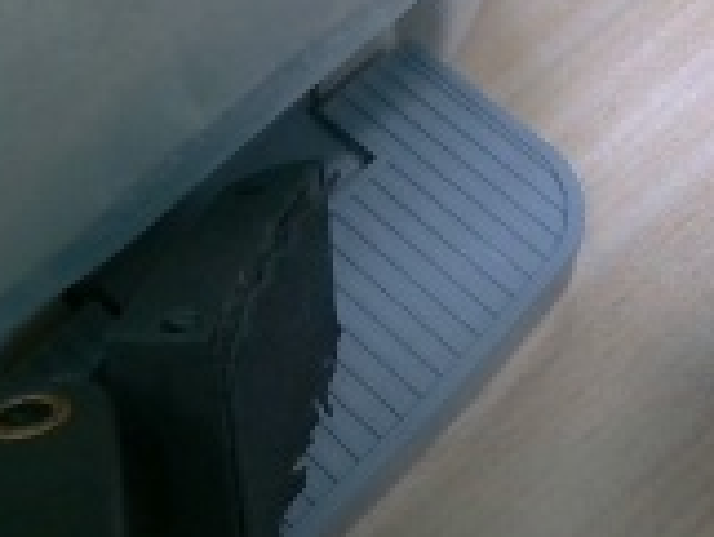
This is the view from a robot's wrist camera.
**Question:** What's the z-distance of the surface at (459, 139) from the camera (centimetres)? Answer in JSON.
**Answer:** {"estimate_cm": 12.0}

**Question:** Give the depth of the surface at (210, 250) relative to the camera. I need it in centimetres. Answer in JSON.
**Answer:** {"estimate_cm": 7.9}

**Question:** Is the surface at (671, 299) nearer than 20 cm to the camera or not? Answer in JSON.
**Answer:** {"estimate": true}

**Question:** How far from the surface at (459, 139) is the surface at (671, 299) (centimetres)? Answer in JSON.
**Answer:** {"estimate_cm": 3.4}

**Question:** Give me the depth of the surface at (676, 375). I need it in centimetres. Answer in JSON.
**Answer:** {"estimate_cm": 11.4}

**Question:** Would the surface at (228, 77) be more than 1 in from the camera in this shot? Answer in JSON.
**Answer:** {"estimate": true}

